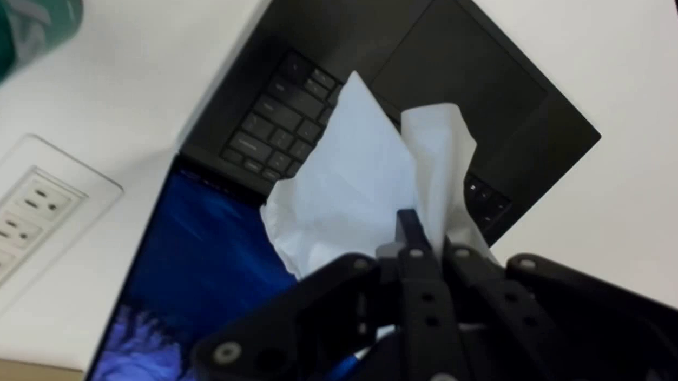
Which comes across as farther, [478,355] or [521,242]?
[521,242]

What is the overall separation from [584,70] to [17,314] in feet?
1.899

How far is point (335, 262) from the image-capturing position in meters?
0.121

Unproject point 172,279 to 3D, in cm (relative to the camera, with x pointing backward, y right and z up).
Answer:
(-29.4, -12.3, -6.6)

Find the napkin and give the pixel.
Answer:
[350, 180]

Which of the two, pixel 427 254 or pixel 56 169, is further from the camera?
pixel 56 169

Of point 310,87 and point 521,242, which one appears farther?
point 521,242

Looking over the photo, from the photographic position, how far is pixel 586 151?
426 mm

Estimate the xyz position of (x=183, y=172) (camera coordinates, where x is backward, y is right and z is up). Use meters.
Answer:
(-0.323, -0.126, 0.014)

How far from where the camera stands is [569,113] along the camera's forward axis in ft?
1.290

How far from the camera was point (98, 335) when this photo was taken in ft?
1.338

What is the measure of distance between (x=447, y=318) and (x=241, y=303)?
0.851 ft

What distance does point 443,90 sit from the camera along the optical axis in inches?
13.63

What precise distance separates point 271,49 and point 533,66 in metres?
0.233

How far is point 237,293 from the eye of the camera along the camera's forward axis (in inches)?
12.61

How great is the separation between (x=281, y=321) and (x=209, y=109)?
246 millimetres

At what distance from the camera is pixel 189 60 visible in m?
0.297

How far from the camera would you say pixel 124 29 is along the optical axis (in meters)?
0.277
